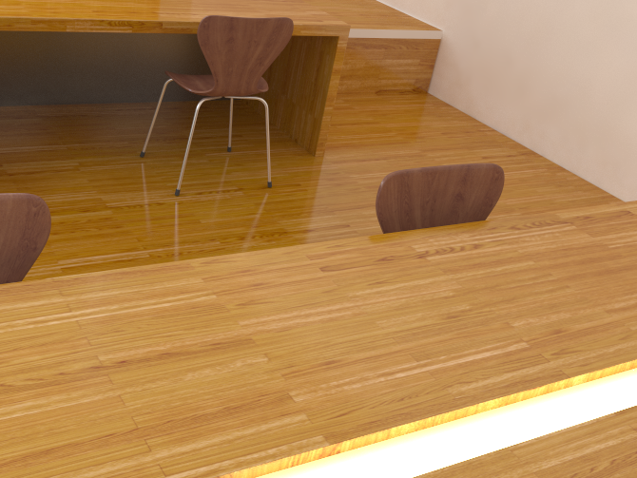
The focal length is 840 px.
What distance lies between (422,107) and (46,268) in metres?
2.72

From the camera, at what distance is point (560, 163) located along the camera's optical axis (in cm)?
429

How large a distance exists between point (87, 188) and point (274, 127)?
1.18 metres

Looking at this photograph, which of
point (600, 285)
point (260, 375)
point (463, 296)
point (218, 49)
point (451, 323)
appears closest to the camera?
point (260, 375)

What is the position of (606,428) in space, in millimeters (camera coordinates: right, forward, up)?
(449, 1362, -295)

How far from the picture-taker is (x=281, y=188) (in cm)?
341

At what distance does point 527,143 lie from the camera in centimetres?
445

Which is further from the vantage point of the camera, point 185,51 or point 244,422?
point 185,51

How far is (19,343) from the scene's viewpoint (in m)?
1.26

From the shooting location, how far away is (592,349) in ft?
5.14

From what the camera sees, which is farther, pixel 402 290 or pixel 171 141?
pixel 171 141

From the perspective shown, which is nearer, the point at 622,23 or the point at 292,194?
the point at 292,194

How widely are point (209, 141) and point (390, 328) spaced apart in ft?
7.80

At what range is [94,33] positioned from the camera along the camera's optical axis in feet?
12.1

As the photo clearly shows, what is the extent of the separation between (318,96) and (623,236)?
1.91 metres

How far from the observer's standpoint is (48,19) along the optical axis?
9.29ft

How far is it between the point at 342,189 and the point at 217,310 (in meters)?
2.12

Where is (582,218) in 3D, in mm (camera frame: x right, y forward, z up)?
(646, 2112, 52)

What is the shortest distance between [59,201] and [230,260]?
1562 millimetres

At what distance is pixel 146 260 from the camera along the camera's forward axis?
271 centimetres

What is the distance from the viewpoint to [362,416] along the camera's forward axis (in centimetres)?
127

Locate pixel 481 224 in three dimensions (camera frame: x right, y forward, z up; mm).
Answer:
(373, 1964, 34)

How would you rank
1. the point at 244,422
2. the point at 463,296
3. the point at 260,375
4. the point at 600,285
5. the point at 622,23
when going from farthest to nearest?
the point at 622,23, the point at 600,285, the point at 463,296, the point at 260,375, the point at 244,422
